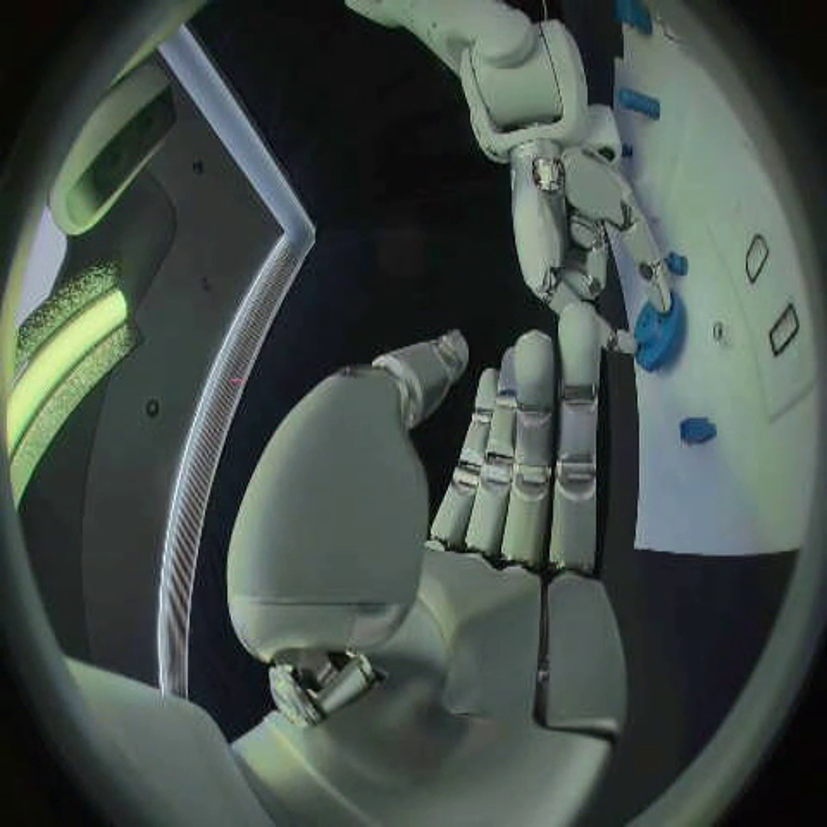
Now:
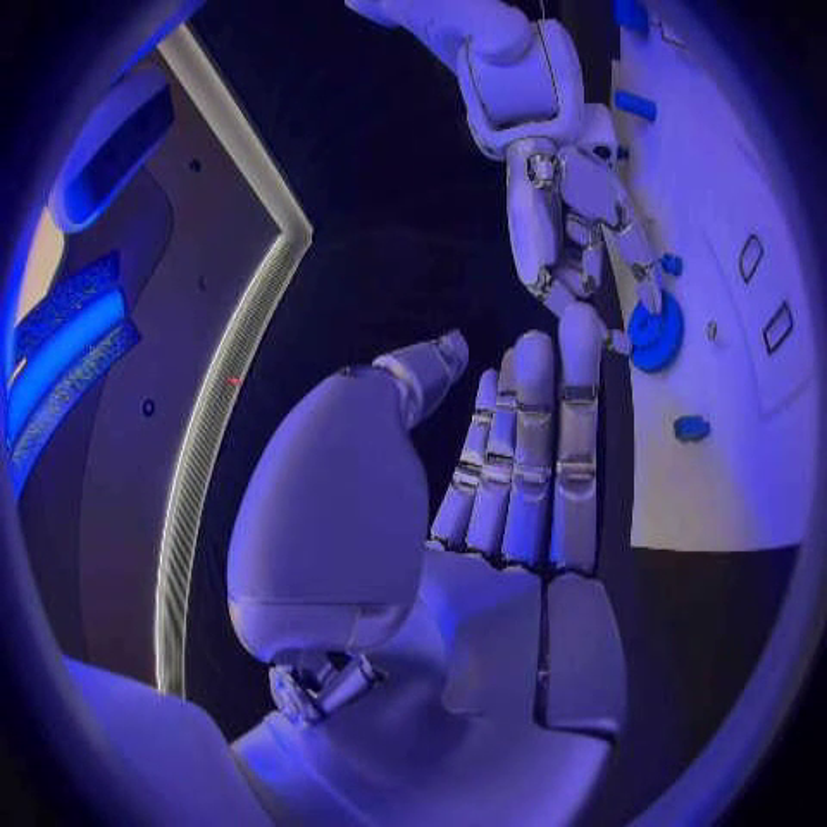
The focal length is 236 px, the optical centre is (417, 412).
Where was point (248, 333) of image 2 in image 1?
[251, 333]
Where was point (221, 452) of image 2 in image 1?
[224, 451]
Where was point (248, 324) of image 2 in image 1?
[251, 325]
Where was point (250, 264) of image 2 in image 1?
[253, 264]
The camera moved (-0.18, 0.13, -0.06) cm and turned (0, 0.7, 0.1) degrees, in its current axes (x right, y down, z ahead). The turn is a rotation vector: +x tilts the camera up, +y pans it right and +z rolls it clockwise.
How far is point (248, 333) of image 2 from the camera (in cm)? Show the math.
In image 1: (251, 333)
Lens distortion: too large to triangulate
Estimated depth: about 119.1 cm
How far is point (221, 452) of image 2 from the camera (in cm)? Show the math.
In image 1: (224, 451)
Lens distortion: too large to triangulate
Estimated depth: about 103.8 cm
